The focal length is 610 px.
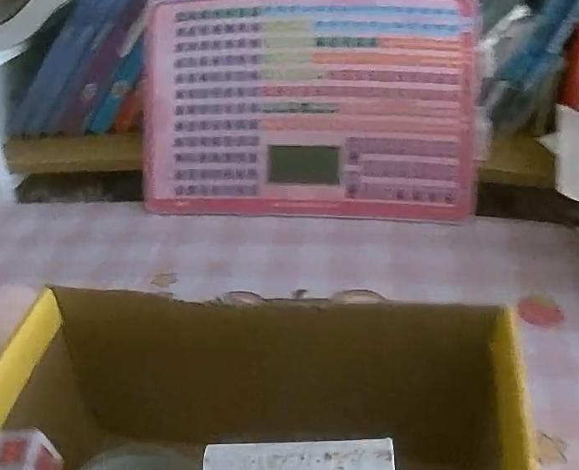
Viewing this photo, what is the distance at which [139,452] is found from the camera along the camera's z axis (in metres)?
0.307

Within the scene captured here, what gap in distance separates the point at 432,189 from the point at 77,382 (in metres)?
0.364

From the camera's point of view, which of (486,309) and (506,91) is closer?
(486,309)

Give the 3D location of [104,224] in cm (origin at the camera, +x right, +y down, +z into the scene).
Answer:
(-18.5, -1.4, 60.8)

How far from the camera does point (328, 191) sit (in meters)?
0.583

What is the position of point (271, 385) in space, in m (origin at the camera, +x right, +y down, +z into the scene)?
(-0.010, 0.078, 0.318)

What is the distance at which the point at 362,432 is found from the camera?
32.5 centimetres

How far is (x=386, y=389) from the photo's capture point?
30.7 centimetres

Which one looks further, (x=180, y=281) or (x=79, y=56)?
(x=79, y=56)

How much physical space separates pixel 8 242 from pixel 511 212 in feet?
1.691

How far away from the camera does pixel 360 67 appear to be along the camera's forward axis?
56.3 cm

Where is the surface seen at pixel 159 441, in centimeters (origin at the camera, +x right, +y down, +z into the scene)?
(-7.9, 12.3, 35.5)

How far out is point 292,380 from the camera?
31.4 centimetres

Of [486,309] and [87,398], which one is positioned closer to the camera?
[486,309]

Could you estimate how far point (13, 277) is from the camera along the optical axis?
1.776ft

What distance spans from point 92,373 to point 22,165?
436mm

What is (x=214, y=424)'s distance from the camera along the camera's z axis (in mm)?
340

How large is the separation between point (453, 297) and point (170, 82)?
0.338 m

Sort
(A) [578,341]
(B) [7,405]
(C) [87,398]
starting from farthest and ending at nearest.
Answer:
(A) [578,341], (C) [87,398], (B) [7,405]

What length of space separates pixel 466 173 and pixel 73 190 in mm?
437

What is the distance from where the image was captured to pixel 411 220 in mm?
572

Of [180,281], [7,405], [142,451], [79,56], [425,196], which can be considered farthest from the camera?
[79,56]

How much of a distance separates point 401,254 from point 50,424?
1.081 feet
